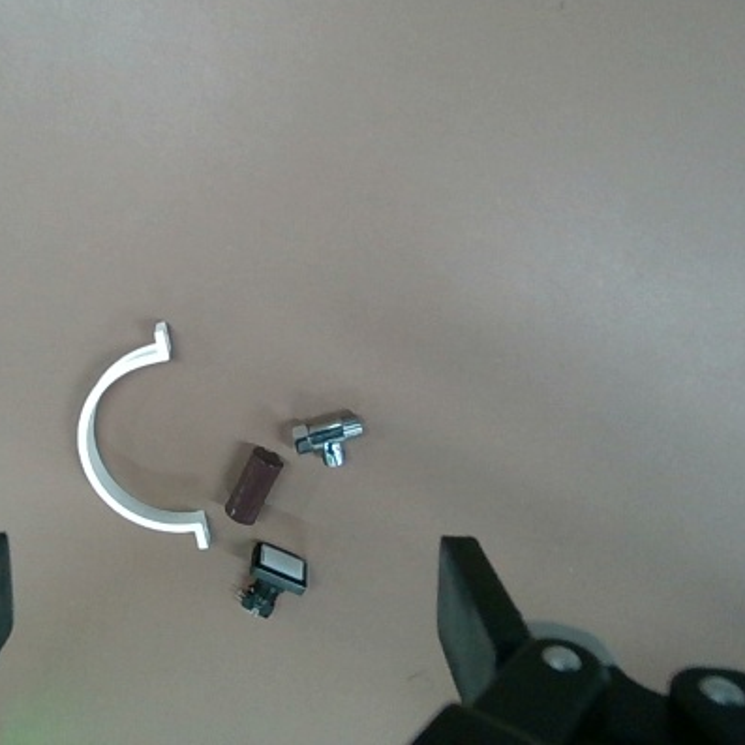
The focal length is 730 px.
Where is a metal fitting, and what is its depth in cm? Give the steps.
Pixel: (325, 434)
Endpoints: (297, 449), (363, 433)
Apparent size = √((363 - 297)² + (449 - 433)²) = 68 px
Real size ≈ 5.7 cm
Distance = focal length × real size / apparent size = 730 × 5.7 / 68 = 61.2 cm
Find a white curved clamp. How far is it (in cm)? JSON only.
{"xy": [166, 520], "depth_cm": 62.7}
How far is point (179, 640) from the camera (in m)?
0.672
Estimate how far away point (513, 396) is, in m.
0.625
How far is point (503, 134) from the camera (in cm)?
57.9
